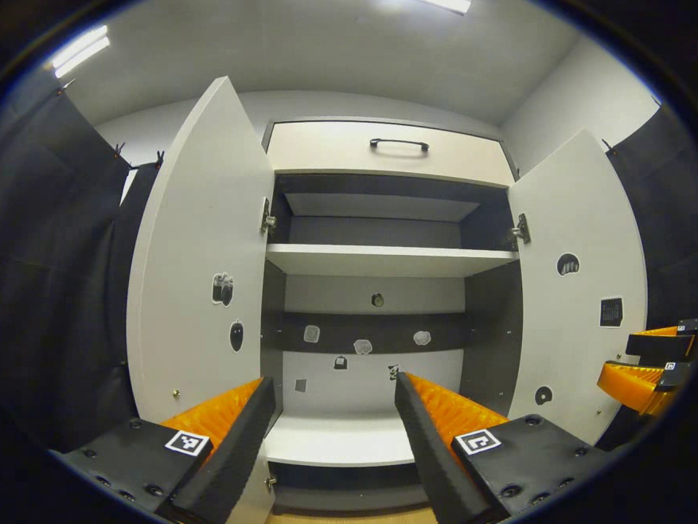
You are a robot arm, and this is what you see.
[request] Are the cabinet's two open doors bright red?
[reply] No, they're white or pale grey.
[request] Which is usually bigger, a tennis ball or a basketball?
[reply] A basketball is much bigger than a tennis ball.
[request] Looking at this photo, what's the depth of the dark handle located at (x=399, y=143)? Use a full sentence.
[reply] By my estimate, the dark handle located at (x=399, y=143) is 480 mm from the camera.
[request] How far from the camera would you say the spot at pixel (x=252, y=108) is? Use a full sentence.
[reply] The depth of the spot at pixel (x=252, y=108) is 1548 mm.
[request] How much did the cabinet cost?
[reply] The photo doesn't show what the cabinet cost, so I can't tell.
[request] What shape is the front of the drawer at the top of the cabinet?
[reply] The drawer front is a wide, roughly rectangular panel.
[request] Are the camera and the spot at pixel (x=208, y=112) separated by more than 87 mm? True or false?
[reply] true
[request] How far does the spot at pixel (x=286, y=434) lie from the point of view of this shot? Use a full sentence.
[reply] Seen from the camera, the spot at pixel (x=286, y=434) lies at a depth of 470 mm.
